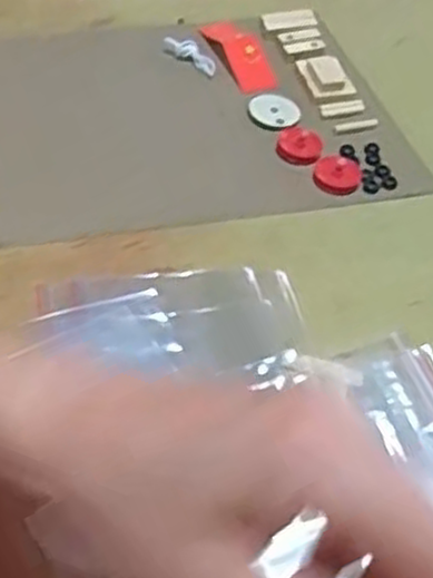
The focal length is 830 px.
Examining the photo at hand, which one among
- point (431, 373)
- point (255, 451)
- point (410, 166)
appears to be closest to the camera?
point (255, 451)

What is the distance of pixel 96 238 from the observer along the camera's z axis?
0.481 metres

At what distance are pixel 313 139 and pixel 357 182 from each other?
0.043 m

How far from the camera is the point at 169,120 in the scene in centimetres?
55.4

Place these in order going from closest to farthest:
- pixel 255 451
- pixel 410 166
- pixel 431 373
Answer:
pixel 255 451, pixel 431 373, pixel 410 166

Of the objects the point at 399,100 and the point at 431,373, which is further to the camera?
the point at 399,100

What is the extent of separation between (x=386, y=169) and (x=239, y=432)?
359mm

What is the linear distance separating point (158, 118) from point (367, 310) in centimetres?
19.2

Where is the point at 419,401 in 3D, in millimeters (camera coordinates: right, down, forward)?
(97, 54, 425)

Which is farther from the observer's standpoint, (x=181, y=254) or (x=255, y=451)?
(x=181, y=254)

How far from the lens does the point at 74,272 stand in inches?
18.32

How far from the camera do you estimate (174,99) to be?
0.572 m

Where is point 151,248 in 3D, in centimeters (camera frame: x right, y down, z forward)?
(-3.8, -2.4, 47.7)

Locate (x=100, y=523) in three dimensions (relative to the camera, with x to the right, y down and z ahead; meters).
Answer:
(-0.032, 0.064, 0.228)

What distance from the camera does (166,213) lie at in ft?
1.632

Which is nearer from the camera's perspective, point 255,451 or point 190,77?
point 255,451

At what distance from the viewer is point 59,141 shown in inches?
20.60

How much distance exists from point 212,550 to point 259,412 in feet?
0.125

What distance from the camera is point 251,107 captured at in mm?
579

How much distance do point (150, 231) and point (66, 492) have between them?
0.893ft

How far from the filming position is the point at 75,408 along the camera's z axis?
0.243 meters

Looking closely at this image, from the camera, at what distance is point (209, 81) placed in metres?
0.596

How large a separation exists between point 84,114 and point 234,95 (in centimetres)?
11.4
